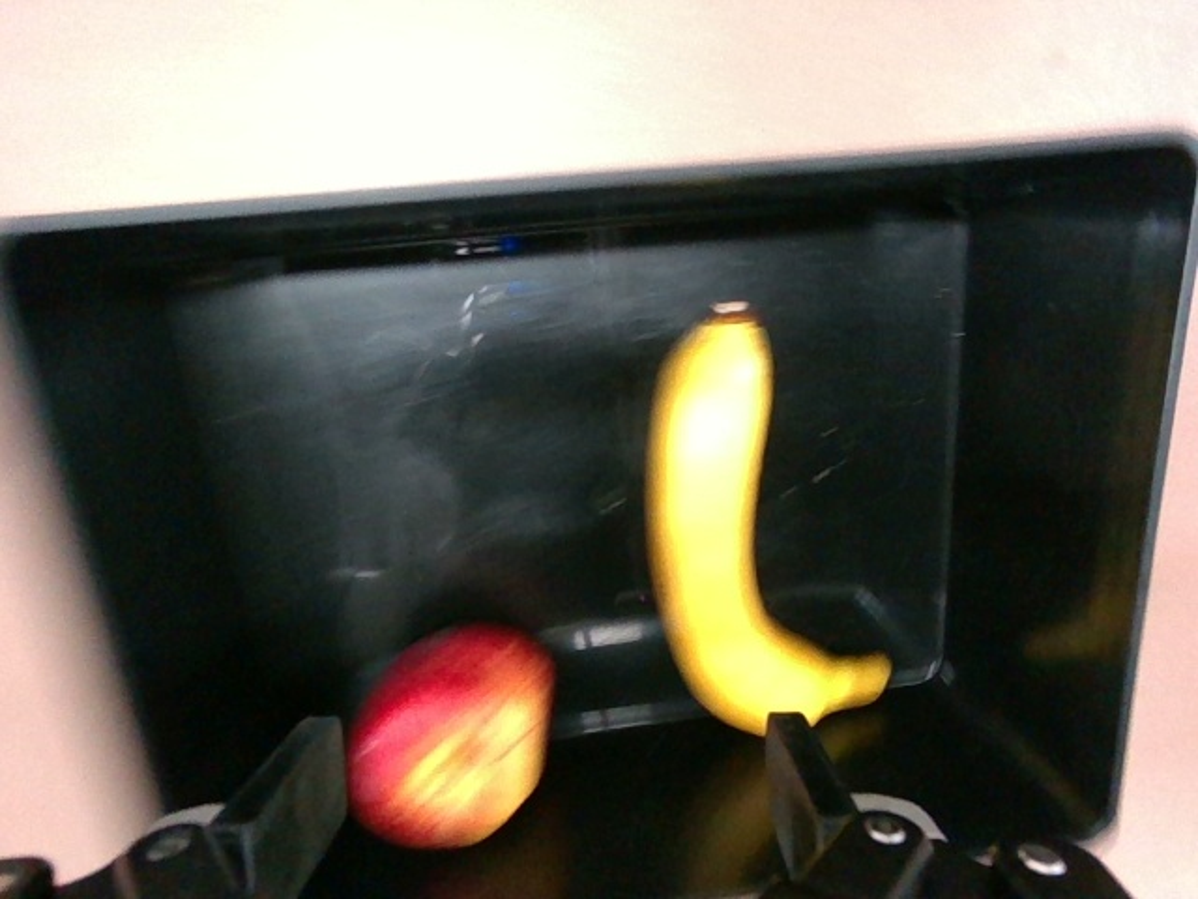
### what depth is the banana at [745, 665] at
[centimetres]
29.9 centimetres

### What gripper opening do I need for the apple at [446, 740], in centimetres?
7.1 centimetres

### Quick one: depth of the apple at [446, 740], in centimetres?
25.8 centimetres

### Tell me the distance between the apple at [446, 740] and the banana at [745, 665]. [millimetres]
123 millimetres

